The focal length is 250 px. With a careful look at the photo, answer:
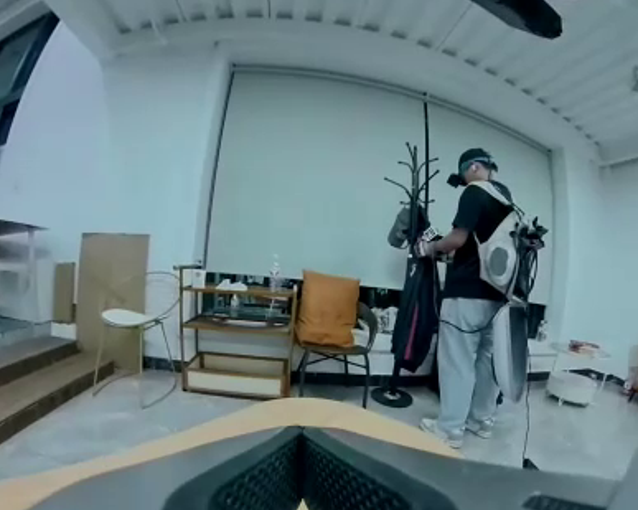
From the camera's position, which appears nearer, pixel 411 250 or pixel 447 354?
pixel 447 354

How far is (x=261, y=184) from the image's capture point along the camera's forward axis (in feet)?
6.226

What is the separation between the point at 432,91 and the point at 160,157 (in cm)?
240.0

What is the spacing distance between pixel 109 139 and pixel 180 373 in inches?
75.83

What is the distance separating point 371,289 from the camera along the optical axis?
195.8cm

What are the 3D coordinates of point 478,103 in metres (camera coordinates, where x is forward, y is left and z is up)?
(2.147, -1.554, 1.539)

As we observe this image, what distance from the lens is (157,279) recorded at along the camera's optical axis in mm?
1541

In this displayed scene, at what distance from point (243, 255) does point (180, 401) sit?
3.620ft

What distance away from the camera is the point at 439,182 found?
83.27 inches

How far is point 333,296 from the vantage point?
5.146 ft

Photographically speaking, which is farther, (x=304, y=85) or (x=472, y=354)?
(x=304, y=85)

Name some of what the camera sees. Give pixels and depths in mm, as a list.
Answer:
- person (477, 297): 1067 mm
- orange cushion (327, 309): 1506 mm

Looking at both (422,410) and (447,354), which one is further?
(422,410)

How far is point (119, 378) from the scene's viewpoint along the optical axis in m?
1.207

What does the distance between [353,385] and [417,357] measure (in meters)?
0.553

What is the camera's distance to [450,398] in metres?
1.012

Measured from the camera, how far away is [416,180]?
1.670m

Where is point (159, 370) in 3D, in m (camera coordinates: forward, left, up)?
(1.455, 1.157, -0.797)
